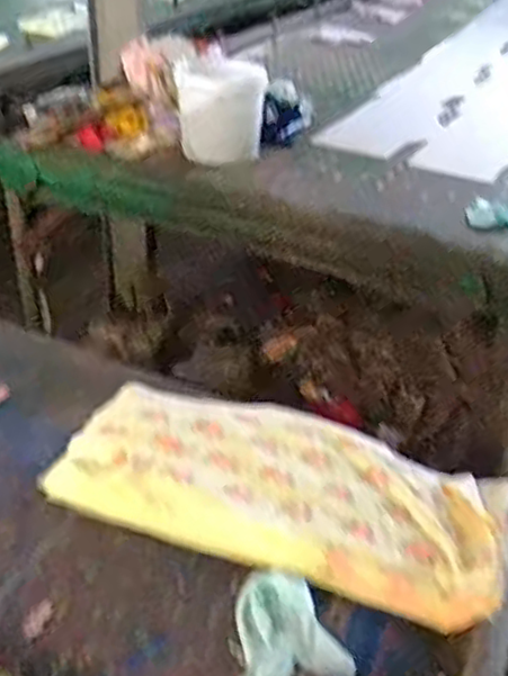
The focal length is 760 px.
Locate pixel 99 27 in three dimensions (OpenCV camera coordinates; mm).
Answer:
(-449, -917, 2339)

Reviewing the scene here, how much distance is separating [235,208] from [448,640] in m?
1.192

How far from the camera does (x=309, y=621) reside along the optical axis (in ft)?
2.557

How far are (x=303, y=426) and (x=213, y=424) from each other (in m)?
0.123

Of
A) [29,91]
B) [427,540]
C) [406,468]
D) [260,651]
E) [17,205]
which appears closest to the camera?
[260,651]

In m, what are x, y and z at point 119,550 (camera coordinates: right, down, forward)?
(-0.145, 0.233, 0.850)

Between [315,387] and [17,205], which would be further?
[315,387]

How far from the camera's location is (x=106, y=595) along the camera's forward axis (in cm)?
79.1

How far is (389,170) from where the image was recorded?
185.0 centimetres

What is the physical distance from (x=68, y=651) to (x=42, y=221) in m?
1.369

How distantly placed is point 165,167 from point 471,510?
3.785ft

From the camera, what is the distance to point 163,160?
1.772 meters

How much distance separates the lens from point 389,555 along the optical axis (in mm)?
856

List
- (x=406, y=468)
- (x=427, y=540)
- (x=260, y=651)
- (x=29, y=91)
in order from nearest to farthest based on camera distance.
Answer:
(x=260, y=651)
(x=427, y=540)
(x=406, y=468)
(x=29, y=91)

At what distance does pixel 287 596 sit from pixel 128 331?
1.951 m

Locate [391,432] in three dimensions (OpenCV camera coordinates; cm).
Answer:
(47.1, 32.4, 257.8)

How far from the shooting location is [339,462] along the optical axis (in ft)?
3.185

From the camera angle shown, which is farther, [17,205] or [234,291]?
[234,291]

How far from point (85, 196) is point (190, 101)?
34.2 cm

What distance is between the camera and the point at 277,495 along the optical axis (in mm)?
907

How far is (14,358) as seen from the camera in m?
1.101

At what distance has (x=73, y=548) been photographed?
846mm

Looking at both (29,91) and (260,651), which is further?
(29,91)
